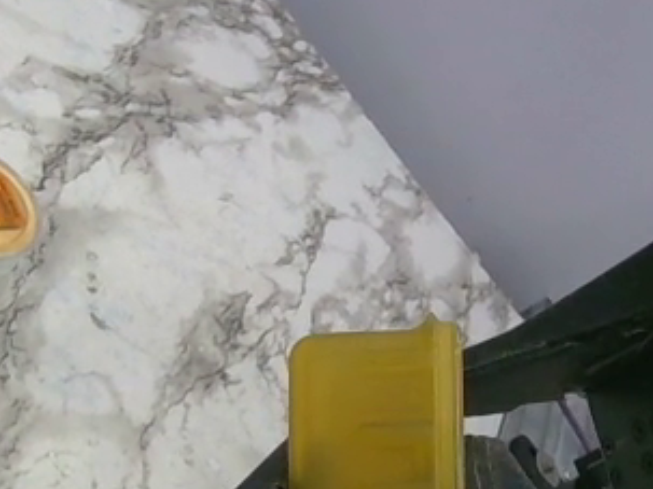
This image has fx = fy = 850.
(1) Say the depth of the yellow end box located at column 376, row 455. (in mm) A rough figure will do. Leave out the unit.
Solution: 110
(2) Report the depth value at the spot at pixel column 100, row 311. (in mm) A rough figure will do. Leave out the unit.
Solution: 403
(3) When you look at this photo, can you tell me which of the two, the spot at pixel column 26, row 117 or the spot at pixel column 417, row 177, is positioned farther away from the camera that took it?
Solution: spot at pixel column 417, row 177
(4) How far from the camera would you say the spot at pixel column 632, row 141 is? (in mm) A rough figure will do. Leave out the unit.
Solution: 711
